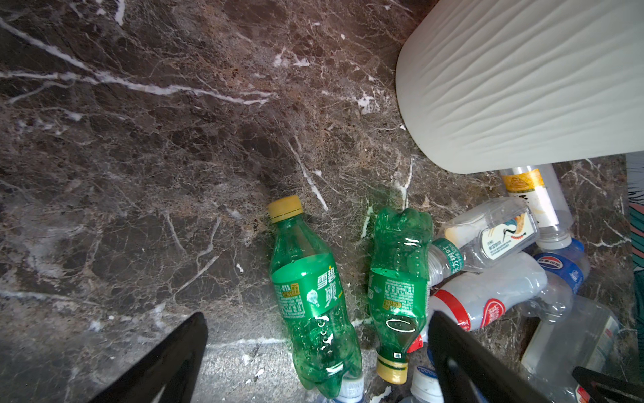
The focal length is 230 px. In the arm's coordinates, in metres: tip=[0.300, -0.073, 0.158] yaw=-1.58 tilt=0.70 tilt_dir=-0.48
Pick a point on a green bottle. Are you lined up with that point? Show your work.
Green bottle: at (305, 277)
Spot straight below the gripper: (261, 269)
Error right in the picture ≈ 0.026 m
Error up in the picture ≈ 0.001 m
Picture right, in the arm's axes = (cos(yaw), sin(yaw)) = (cos(-1.58), sin(-1.58)) = (-0.009, -1.000)
Picture up, in the arm's axes = (-sin(yaw), cos(yaw)) = (1.000, -0.009)
Move = error right × picture right + error up × picture up = 0.026 × (-0.009, -1.000) + 0.001 × (1.000, -0.009) = (0.001, -0.026) m
Target = tip + move = (0.300, -0.073) + (0.001, -0.026) = (0.301, -0.099) m
Length of the move = √(0.001² + (-0.026)²) = 0.026 m
Lined up (within 0.02 m)? 0.026 ≥ 0.02, so no
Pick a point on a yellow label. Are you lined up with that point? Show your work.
Yellow label: at (522, 182)
Spot straight below the gripper: (261, 269)
Error right in the picture ≈ 0.371 m
Error up in the picture ≈ 0.101 m
Picture right, in the arm's axes = (cos(yaw), sin(yaw)) = (cos(-1.58), sin(-1.58)) = (-0.009, -1.000)
Picture up, in the arm's axes = (-sin(yaw), cos(yaw)) = (1.000, -0.009)
Move = error right × picture right + error up × picture up = 0.371 × (-0.009, -1.000) + 0.101 × (1.000, -0.009) = (0.098, -0.372) m
Target = tip + move = (0.300, -0.073) + (0.098, -0.372) = (0.398, -0.445) m
Length of the move = √(0.098² + (-0.372)²) = 0.385 m
Lined up (within 0.02 m)? 0.385 ≥ 0.02, so no
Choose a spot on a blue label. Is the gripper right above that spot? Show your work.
Blue label: at (553, 262)
Spot straight below the gripper: (261, 269)
Error right in the picture ≈ 0.412 m
Error up in the picture ≈ -0.008 m (measured parallel to the ground, though from here the point appears above the landing spot)
Picture right, in the arm's axes = (cos(yaw), sin(yaw)) = (cos(-1.58), sin(-1.58)) = (-0.009, -1.000)
Picture up, in the arm's axes = (-sin(yaw), cos(yaw)) = (1.000, -0.009)
Move = error right × picture right + error up × picture up = 0.412 × (-0.009, -1.000) + (-0.008) × (1.000, -0.009) = (-0.012, -0.412) m
Target = tip + move = (0.300, -0.073) + (-0.012, -0.412) = (0.288, -0.485) m
Length of the move = √((-0.012)² + (-0.412)²) = 0.412 m
Lined up (within 0.02 m)? 0.412 ≥ 0.02, so no
